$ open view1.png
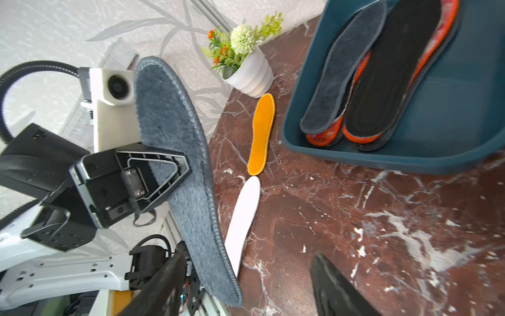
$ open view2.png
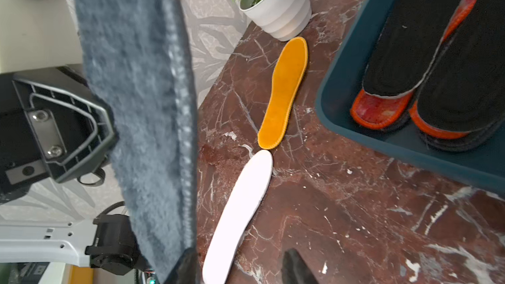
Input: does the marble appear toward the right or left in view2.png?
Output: right
